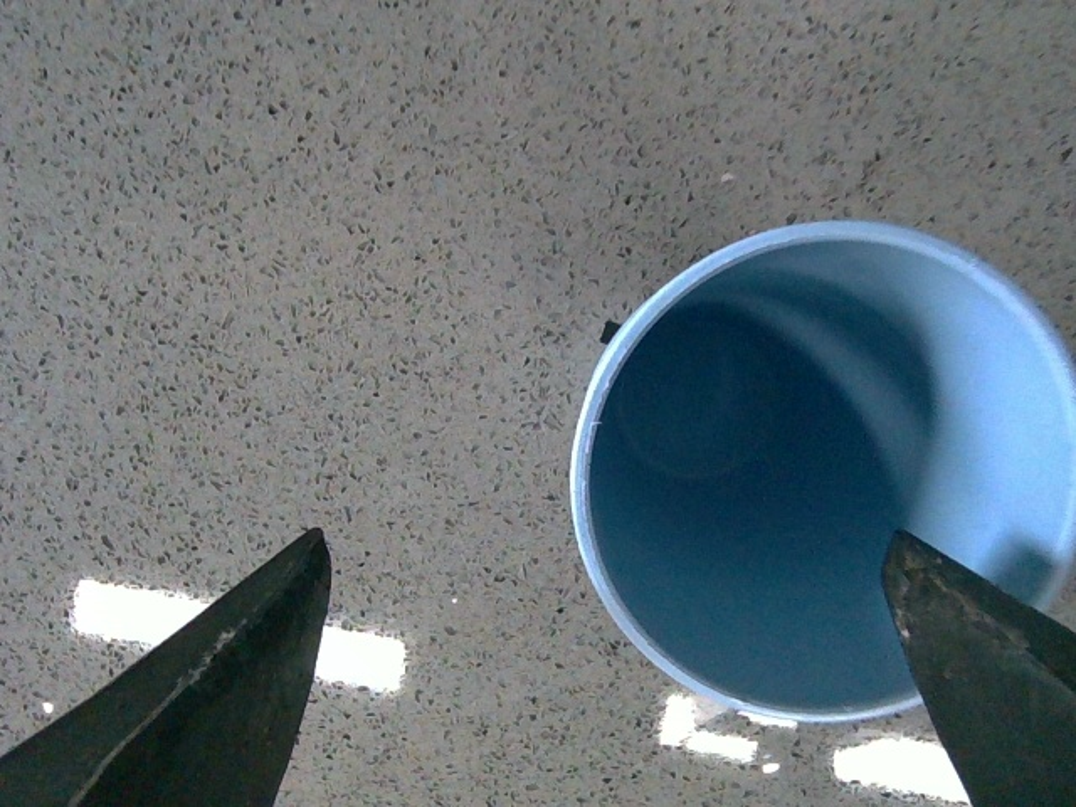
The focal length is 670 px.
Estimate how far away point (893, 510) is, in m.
0.14
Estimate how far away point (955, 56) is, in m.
0.19
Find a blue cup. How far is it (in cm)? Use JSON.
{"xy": [838, 385], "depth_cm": 17.1}
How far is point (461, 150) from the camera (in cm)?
20.1
